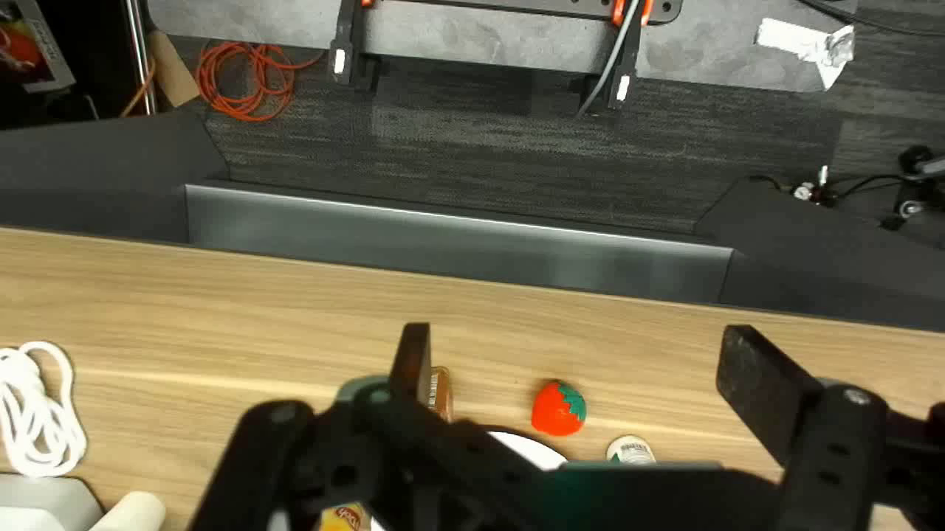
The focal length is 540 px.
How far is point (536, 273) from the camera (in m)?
1.360
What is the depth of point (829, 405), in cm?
11.2
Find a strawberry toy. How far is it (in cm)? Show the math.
Position in the image: (559, 411)
Endpoints: (534, 402), (585, 417)
Apparent span = sqrt((585 - 534)^2 + (417 - 402)^2) = 53 px
Physical span: about 4.6 cm
Distance = focal length * physical span / apparent span = 540 * 4.6 / 53 = 46.9 cm
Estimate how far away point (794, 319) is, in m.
0.473
